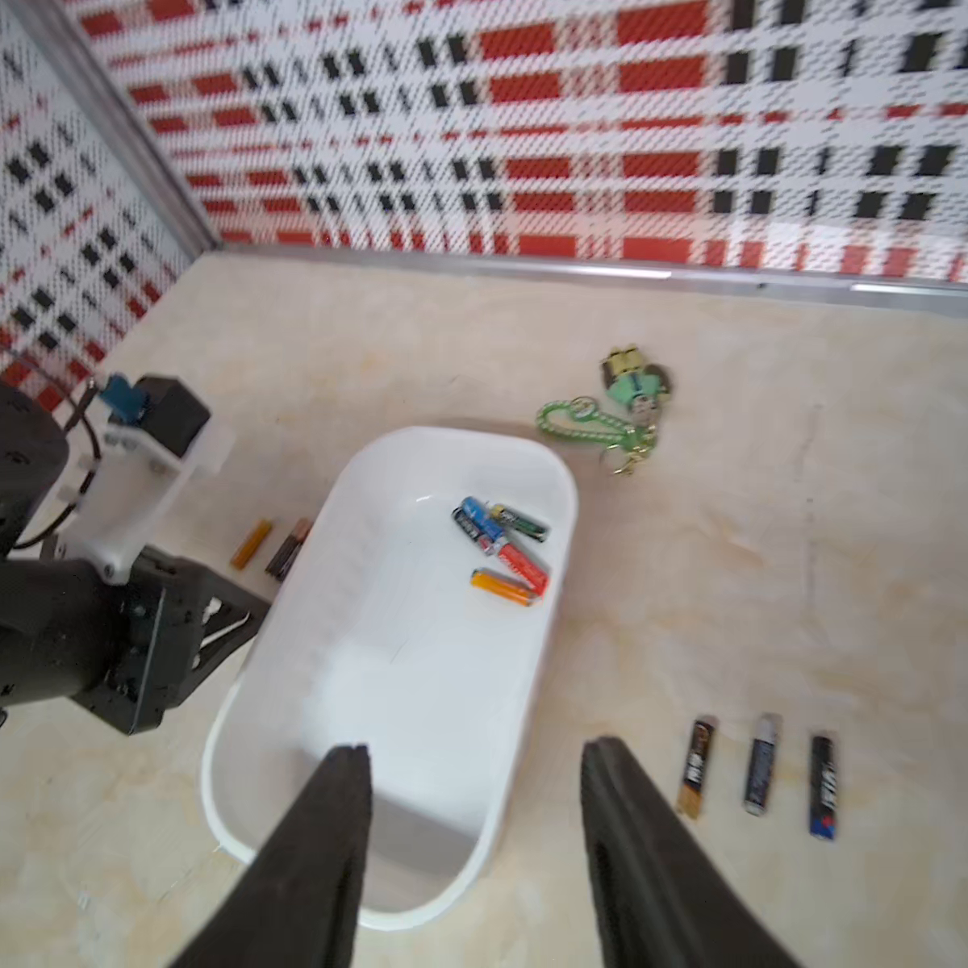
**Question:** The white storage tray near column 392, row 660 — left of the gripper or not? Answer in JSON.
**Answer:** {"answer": true}

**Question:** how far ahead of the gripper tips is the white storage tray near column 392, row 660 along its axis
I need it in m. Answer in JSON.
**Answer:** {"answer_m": 0.206}

